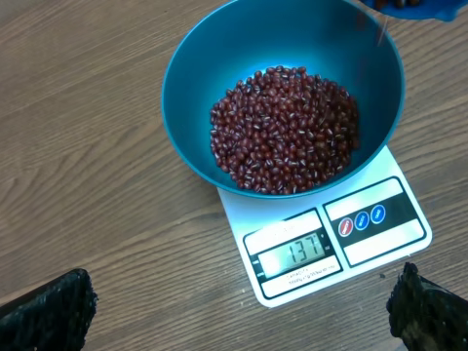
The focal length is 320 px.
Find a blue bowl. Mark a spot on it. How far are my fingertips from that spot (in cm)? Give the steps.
Where the fingertips would meet: pixel (245, 288), depth ≈ 9.5 cm
Blue bowl: pixel (257, 34), depth ≈ 27.4 cm
Ahead = object depth - fingertip depth = 27.4 - 9.5 = 17.9 cm
Right of the fingertips ≈ 0.9 cm
Down from the fingertips ≈ -15.7 cm
Distance = √(ahead² + right² + down²) = √(17.9² + 0.9² + (-15.7)²) = 23.8 cm
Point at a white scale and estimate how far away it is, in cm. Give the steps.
Location: (316, 238)
Edge pixels: (239, 251), (410, 188)
Apparent span = √((410 - 239)² + (251 - 188)²) = 182 px
Physical span ≈ 15.3 cm
Depth = focal length × physical span / apparent span = 320 × 15.3 / 182 = 26.9 cm
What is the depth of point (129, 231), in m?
0.310
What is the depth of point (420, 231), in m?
0.256
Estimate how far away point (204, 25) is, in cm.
24.8
